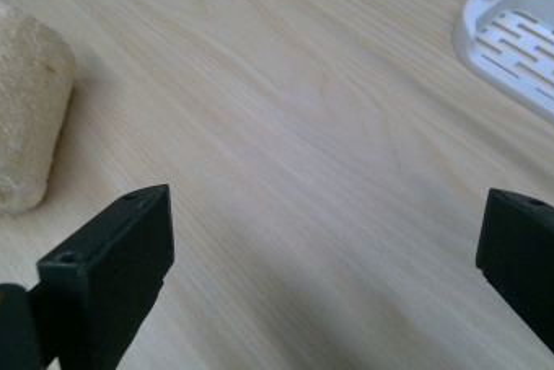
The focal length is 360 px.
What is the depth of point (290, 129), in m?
0.170
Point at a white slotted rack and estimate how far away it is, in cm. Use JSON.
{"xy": [538, 41], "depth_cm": 19.1}
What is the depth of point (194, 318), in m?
0.131
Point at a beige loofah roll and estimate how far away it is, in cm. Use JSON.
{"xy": [8, 56], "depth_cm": 13.9}
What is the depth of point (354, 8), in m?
0.210
